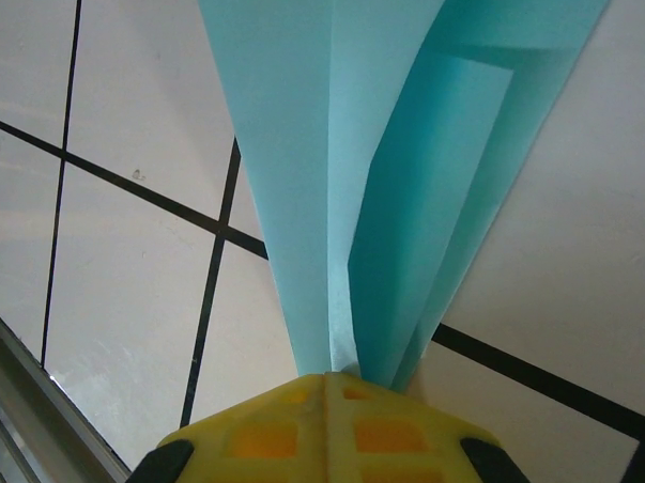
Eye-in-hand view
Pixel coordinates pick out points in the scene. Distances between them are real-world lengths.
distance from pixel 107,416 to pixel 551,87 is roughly 7 inches
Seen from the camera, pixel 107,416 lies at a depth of 6 inches.
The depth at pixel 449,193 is 3 inches.
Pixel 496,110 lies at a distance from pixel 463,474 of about 2 inches.
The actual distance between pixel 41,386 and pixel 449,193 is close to 8 inches.
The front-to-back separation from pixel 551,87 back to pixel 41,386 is 5 inches.
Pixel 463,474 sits 2 inches from the camera.
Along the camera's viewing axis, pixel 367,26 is 3 inches out.
